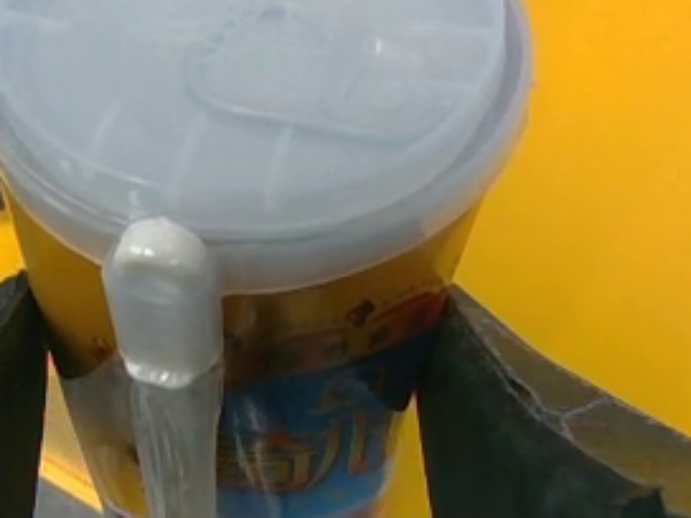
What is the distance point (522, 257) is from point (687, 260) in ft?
0.15

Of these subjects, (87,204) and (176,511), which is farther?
(176,511)

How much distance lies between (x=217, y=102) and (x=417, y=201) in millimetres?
24

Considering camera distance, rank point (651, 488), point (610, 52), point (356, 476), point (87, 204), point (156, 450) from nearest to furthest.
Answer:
point (651, 488), point (87, 204), point (156, 450), point (356, 476), point (610, 52)

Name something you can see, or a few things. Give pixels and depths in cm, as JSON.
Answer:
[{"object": "white plastic spoon", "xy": [171, 473], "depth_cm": 12.4}, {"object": "tall orange can", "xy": [252, 346], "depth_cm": 11.1}]

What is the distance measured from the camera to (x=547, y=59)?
12.43 inches

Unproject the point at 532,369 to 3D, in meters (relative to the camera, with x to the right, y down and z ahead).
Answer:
(0.020, 0.012, 0.109)

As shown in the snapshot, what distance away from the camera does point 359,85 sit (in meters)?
0.11

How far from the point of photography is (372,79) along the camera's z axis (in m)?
0.11

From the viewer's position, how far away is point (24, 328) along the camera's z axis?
0.407 ft

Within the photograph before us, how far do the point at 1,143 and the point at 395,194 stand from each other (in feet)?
0.14

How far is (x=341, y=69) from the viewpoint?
108 millimetres

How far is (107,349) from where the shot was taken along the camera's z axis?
12.0 centimetres

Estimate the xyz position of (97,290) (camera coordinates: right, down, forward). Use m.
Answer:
(-0.028, 0.003, 0.109)

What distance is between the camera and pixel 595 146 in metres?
0.30

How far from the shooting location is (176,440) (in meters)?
0.12

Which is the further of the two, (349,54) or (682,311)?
(682,311)

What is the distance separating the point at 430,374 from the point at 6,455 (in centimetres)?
5.6
